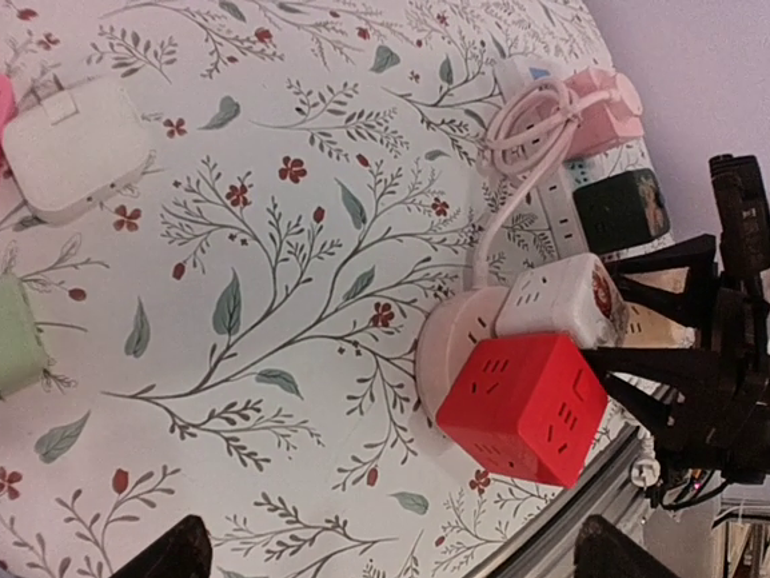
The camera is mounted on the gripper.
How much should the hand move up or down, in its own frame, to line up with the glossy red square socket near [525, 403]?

It's 3.2 centimetres down.

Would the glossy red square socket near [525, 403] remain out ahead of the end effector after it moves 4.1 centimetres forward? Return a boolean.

True

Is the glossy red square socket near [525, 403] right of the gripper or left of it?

That's right.

